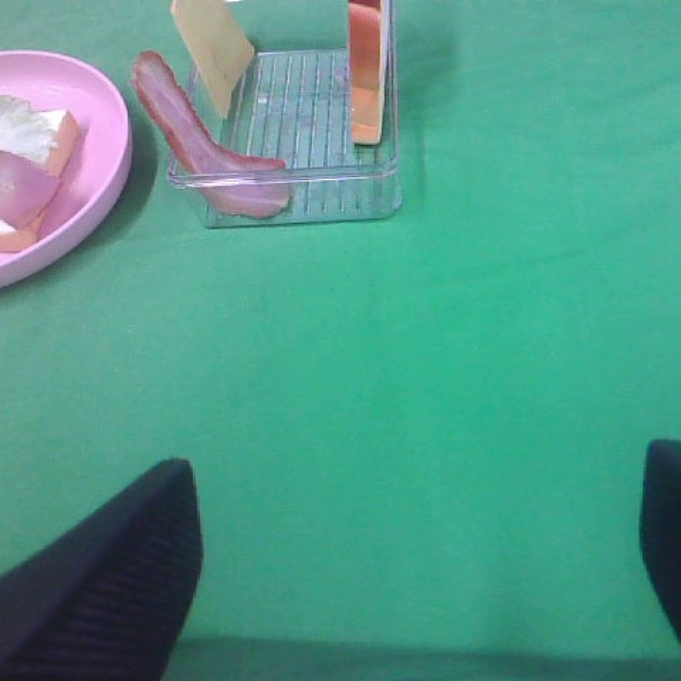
[request] How far left/right must the TCP travel to sit in line with the bacon strip at 6,185, in cm? Answer in JSON. Positive means right.
[reply] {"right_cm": -22.8}
[request] Would the bacon strip at 6,185 remain out ahead of the end effector after it moves 17 centimetres forward? Answer in JSON.
[reply] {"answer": true}
